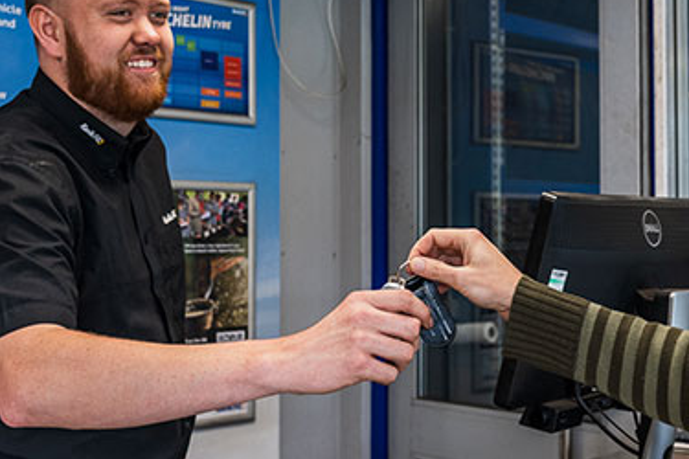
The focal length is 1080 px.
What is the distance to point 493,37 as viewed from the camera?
3.30 m

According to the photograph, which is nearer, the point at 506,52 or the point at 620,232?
the point at 620,232

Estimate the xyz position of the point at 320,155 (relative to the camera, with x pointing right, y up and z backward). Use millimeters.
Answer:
(-75, 244, -3562)

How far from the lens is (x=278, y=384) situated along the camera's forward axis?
143 centimetres

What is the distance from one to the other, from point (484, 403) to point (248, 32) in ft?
4.41

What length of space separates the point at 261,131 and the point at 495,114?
717mm

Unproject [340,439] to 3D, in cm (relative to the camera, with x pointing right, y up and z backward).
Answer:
(-1, -70, -360)

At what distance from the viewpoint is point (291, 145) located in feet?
11.3

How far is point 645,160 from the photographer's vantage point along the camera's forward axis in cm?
284

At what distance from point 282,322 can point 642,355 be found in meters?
2.23

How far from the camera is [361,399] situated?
354cm

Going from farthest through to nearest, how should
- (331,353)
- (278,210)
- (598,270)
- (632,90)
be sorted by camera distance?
(278,210) → (632,90) → (598,270) → (331,353)

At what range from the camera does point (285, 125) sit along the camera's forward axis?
3.44 meters

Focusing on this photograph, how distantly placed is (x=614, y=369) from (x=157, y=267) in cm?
103

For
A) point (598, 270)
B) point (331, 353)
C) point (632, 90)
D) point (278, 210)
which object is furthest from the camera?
point (278, 210)

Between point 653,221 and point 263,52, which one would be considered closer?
point 653,221

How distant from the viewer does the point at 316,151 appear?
11.6 ft

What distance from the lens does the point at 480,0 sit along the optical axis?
335 centimetres

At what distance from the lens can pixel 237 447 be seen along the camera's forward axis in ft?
10.7

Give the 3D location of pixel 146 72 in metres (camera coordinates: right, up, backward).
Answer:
(-0.37, 0.30, -2.09)

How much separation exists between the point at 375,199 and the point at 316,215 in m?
0.20

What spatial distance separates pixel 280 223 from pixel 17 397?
1900mm

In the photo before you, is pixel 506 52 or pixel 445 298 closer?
pixel 445 298
